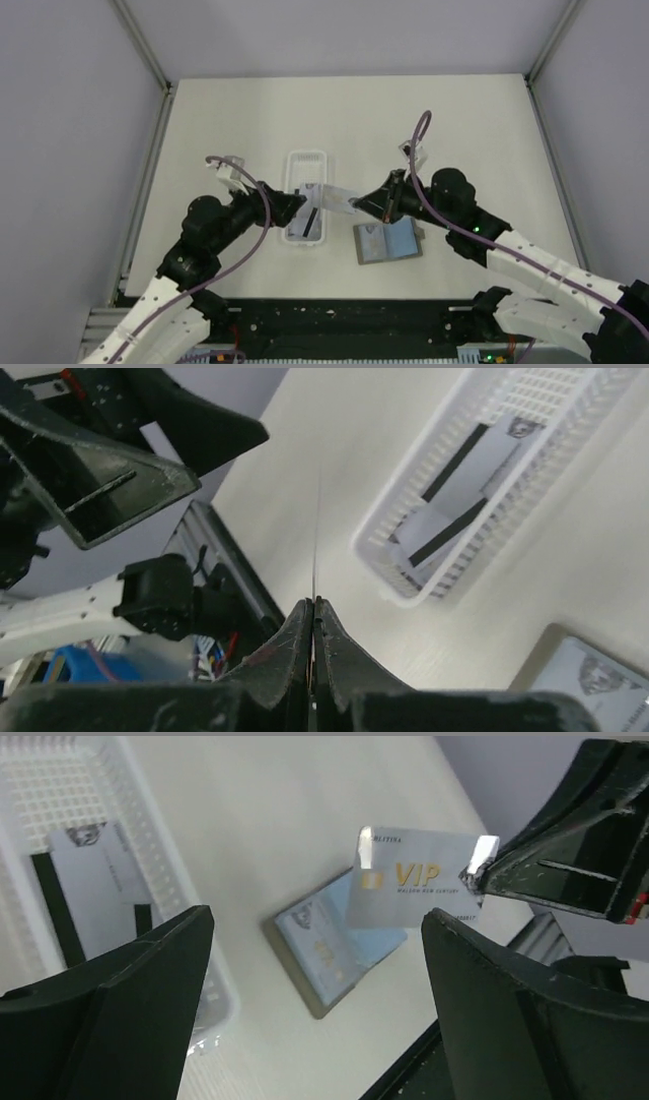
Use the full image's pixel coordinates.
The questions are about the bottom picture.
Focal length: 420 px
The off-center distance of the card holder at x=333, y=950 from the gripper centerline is 1.9 centimetres to the right.
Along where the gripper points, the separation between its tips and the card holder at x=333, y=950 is 12.1 centimetres.
